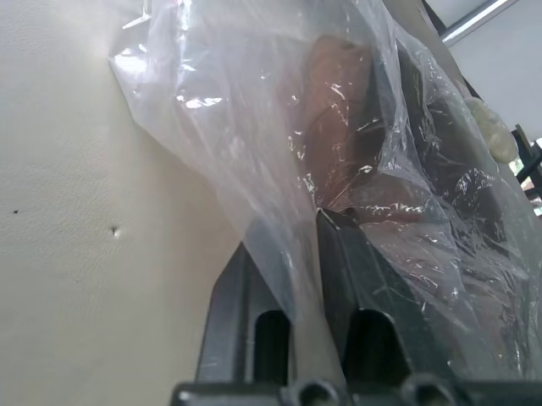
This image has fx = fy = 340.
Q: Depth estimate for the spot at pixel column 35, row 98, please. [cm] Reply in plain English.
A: It's roughly 8.7 cm from the lens.
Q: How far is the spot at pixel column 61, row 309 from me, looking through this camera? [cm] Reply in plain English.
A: It's roughly 7.6 cm from the lens.
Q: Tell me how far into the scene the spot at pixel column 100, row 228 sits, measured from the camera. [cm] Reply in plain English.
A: Roughly 8.7 cm.
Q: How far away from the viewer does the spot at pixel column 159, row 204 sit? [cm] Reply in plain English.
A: 9.8 cm.
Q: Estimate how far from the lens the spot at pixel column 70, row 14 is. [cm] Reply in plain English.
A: Estimated at 10.3 cm.
